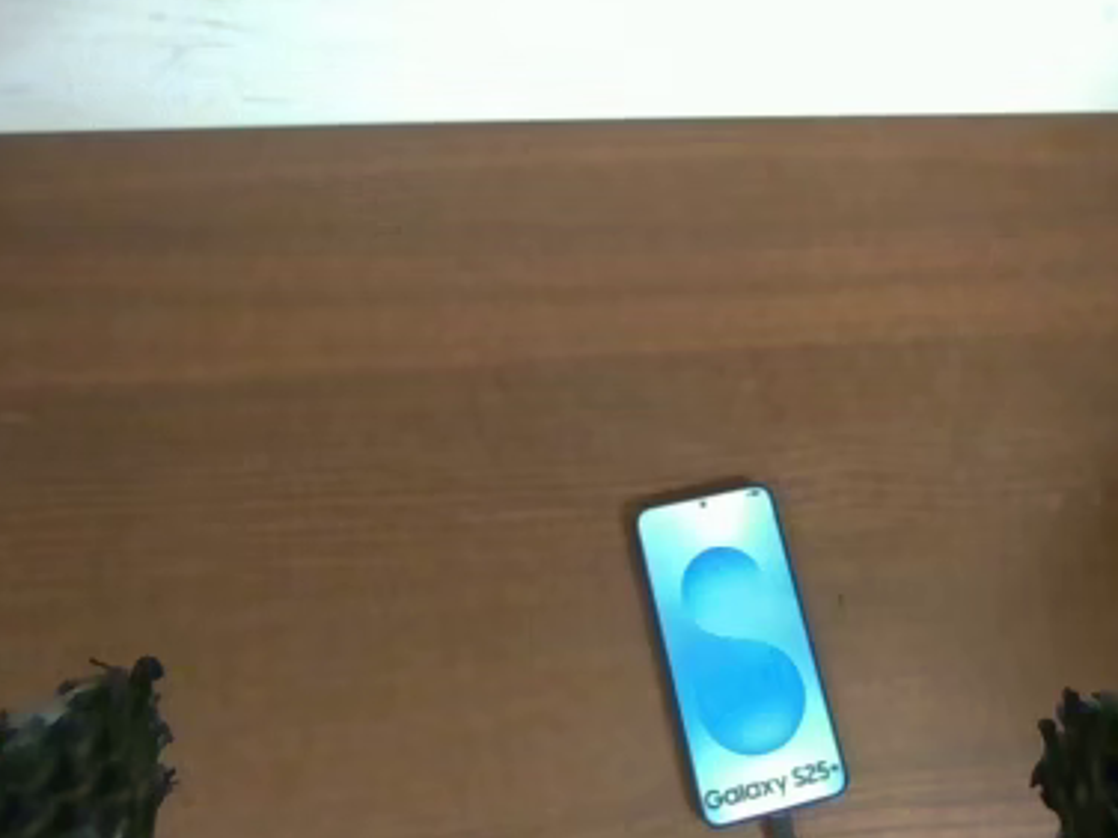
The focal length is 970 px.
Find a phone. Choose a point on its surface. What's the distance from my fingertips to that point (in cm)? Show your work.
Where the fingertips would meet: at (616, 736), depth ≈ 9.5 cm
Phone: at (732, 631), depth ≈ 48.7 cm
Forward = object depth - fingertip depth = 48.7 - 9.5 = 39.2 cm
Right of the fingertips ≈ 5.4 cm
Down from the fingertips ≈ 8.6 cm
Straight-line distance = √(forward² + right² + down²) = √(39.2² + 5.4² + 8.6²) = 40.5 cm
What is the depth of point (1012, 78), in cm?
58.3
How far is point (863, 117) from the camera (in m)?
0.60
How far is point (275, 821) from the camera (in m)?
0.44
